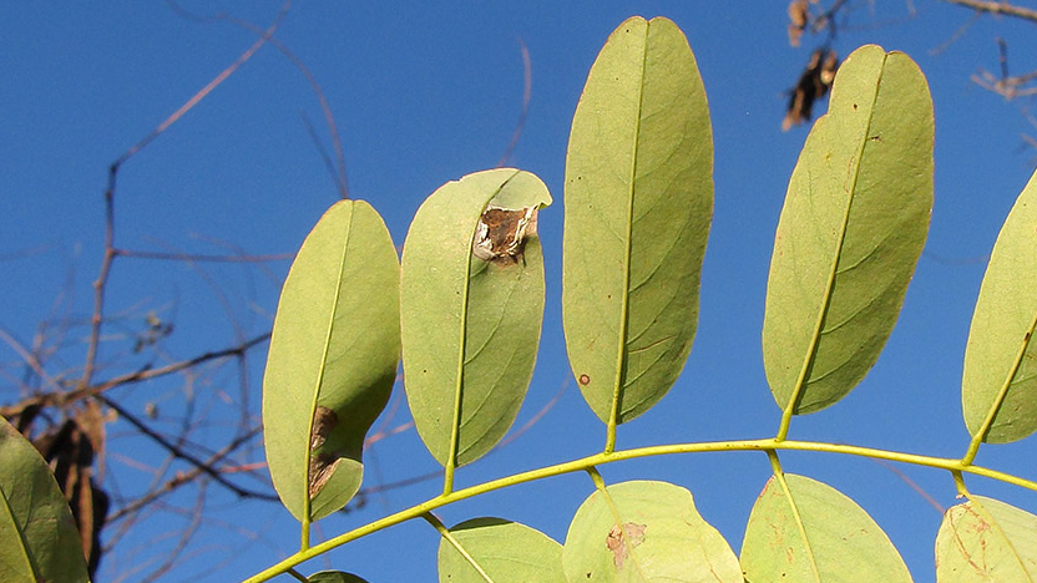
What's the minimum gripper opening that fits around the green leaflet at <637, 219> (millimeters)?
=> Maybe 16 mm.
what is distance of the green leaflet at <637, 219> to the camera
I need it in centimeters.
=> Depth: 13.9 cm.
